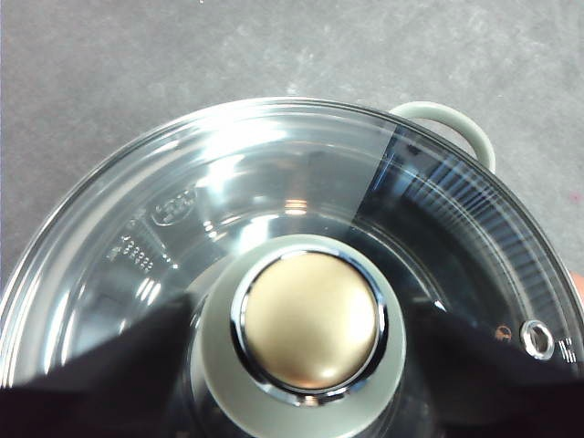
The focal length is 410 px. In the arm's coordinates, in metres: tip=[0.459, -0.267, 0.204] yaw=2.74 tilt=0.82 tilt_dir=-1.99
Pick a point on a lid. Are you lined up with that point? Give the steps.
Lid: at (234, 177)
Going straight down, the gripper lands at: (298, 303)
Error right in the image ≈ -0.033 m
Error up in the image ≈ 0.083 m
Image right, in the arm's axes = (cos(yaw), sin(yaw)) = (cos(2.74), sin(2.74)) = (-0.920, 0.391)
Image up, in the arm's axes = (-sin(yaw), cos(yaw)) = (-0.391, -0.920)
Move = error right · image right + error up · image up = -0.033 · (-0.920, 0.391) + 0.083 · (-0.391, -0.920) = (-0.002, -0.089) m
New position = tip + move = (0.459, -0.267) + (-0.002, -0.089) = (0.457, -0.356) m
Length of the move = √((-0.002)² + (-0.089)²) = 0.089 m
Lined up (within 0.02 m)? 0.089 ≥ 0.02, so no
